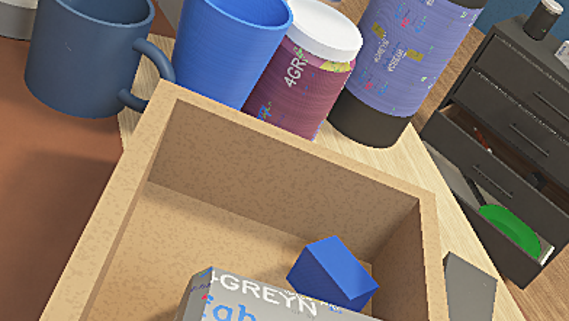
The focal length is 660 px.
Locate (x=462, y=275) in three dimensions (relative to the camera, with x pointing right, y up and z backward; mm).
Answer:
(135, -87, -488)

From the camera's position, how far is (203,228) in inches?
17.83

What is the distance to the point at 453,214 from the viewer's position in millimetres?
594

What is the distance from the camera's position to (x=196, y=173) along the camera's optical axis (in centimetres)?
45.9

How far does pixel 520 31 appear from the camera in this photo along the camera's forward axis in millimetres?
2033

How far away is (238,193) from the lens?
46.5cm

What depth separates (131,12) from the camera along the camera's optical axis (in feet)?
1.673

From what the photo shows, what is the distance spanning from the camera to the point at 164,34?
0.625m

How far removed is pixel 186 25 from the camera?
47.2 cm

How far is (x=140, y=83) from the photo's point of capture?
1.815 feet

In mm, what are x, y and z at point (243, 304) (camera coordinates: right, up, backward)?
(-16, -55, -253)

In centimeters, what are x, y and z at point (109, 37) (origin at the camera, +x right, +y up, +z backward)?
(-11.2, 7.9, -45.7)
